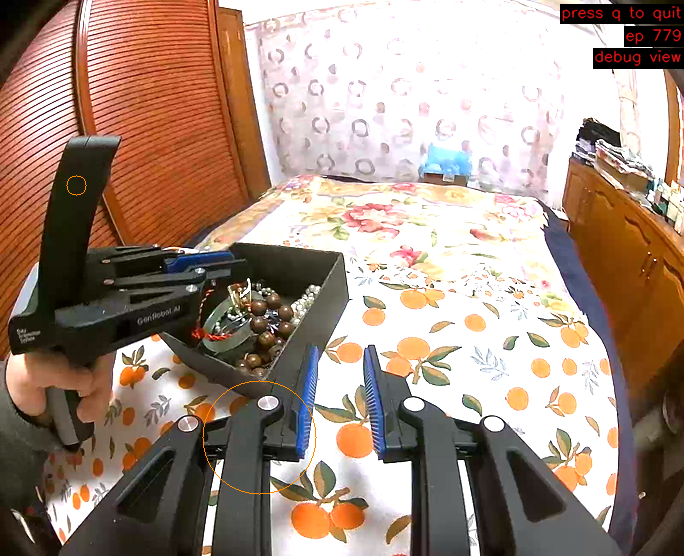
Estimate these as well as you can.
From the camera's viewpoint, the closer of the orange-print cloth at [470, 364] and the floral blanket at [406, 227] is the orange-print cloth.
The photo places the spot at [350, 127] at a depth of 175 cm.
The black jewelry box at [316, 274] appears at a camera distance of 24 cm.
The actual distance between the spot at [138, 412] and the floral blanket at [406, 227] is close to 95 cm.
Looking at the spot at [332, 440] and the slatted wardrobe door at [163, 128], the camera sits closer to the spot at [332, 440].
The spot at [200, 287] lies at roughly 14 cm from the camera.
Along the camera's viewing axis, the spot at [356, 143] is 182 cm out.
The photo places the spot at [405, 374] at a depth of 19 cm.
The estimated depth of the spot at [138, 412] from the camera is 18 cm.
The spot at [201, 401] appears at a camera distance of 19 cm.
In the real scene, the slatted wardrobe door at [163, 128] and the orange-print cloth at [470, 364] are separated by 118 cm, point to point.
